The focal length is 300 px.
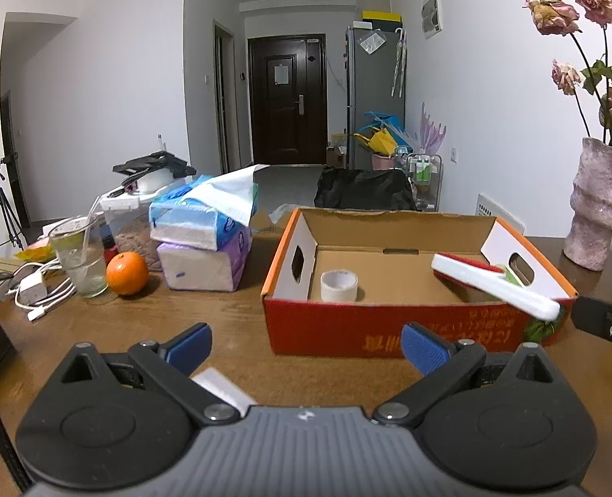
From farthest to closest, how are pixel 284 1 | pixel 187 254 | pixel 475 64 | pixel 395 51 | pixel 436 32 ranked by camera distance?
pixel 284 1 → pixel 395 51 → pixel 436 32 → pixel 475 64 → pixel 187 254

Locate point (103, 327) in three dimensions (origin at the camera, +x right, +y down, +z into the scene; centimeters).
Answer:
(-25.6, 9.9, 30.5)

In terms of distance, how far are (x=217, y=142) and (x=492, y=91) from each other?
2.863m

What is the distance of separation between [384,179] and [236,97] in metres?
3.076

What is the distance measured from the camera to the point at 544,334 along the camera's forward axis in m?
0.239

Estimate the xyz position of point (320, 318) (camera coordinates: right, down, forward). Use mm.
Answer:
(12, 59, 247)

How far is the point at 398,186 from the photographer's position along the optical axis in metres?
1.431

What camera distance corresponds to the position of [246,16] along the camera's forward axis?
3.501 meters

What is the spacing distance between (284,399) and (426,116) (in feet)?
7.757

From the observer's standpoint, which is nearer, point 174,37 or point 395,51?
point 174,37

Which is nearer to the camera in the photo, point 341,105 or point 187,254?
point 187,254

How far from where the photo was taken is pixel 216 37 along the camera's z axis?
2.786 metres

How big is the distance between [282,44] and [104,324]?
4.713 meters

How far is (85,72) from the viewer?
196.6 centimetres

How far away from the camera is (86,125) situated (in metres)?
2.216

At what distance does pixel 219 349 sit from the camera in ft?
0.939

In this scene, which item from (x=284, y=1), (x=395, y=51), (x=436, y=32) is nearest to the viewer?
(x=436, y=32)

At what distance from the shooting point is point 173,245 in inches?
13.85

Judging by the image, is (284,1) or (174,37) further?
(284,1)

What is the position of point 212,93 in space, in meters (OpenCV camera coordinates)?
(-1.034, -1.721, 2.877)

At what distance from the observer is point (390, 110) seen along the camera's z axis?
104.06 inches

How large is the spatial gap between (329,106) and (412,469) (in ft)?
15.575

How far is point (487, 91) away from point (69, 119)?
140.79 inches
